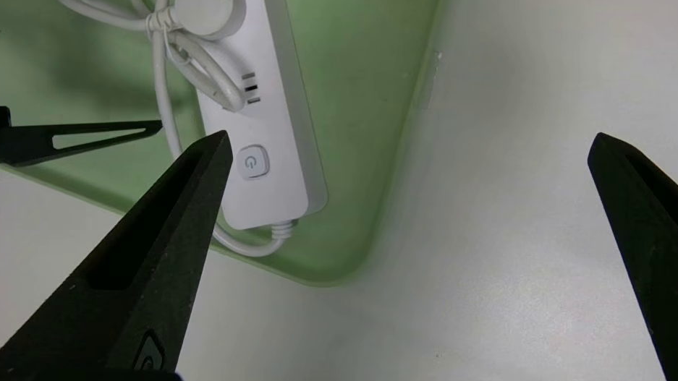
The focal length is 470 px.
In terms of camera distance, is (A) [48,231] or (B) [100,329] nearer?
(B) [100,329]

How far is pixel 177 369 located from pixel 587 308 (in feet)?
0.81

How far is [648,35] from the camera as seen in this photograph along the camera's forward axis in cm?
20.9

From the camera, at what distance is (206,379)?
0.30m

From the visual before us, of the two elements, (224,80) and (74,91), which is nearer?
(224,80)

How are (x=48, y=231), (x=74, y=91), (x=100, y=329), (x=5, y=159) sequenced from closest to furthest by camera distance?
(x=100, y=329), (x=5, y=159), (x=74, y=91), (x=48, y=231)

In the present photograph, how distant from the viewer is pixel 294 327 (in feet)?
0.92

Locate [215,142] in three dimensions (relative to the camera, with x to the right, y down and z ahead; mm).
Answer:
(-29, -11, 112)

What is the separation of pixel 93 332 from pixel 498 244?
209mm

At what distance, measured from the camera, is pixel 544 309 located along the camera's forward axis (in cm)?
23.7

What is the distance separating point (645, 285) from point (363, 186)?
176 millimetres

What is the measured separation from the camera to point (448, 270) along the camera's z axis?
250mm

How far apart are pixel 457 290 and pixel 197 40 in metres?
0.19

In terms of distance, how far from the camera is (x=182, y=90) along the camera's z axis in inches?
11.26

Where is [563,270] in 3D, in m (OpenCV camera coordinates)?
(0.114, 0.040, 0.232)

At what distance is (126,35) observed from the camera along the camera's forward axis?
294mm

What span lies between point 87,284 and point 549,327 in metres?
0.23

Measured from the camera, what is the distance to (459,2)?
0.23m

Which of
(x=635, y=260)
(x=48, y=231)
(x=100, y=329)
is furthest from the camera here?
(x=48, y=231)

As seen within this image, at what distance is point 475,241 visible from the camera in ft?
0.80

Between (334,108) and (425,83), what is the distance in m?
0.05

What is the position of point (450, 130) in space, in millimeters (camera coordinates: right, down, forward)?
(59, -32, 242)
